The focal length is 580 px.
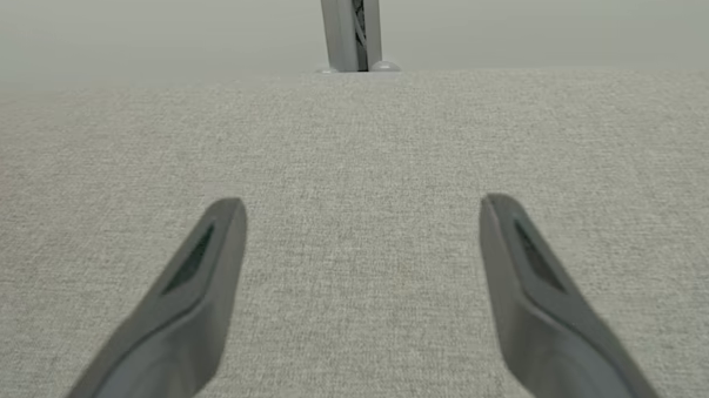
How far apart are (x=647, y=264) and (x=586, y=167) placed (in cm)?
6.8

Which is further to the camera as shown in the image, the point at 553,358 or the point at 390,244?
the point at 390,244

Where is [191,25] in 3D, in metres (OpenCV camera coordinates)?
(-0.195, -0.208, 0.678)

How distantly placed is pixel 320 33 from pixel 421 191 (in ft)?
1.491

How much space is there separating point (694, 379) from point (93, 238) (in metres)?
0.238

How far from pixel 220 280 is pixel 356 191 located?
18.8cm

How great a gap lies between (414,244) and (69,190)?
0.175 m

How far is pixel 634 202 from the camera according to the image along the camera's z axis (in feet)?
0.843

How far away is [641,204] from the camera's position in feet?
0.838

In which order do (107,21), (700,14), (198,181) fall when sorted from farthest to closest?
1. (107,21)
2. (700,14)
3. (198,181)

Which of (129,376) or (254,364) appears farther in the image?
(254,364)

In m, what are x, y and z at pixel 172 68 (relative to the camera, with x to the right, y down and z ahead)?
(-0.225, -0.161, 0.706)

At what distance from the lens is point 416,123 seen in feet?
1.071

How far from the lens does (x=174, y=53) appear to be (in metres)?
0.701

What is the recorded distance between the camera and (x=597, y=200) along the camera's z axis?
0.851 ft

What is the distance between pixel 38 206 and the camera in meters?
0.281

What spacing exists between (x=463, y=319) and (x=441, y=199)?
0.070 m

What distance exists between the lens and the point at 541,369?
80 millimetres

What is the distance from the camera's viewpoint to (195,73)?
714mm

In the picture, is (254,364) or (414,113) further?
(414,113)

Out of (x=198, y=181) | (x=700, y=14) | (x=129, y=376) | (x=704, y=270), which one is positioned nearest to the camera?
(x=129, y=376)

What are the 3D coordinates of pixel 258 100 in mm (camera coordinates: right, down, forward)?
(-63, -64, 372)

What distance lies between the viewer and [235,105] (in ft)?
1.202
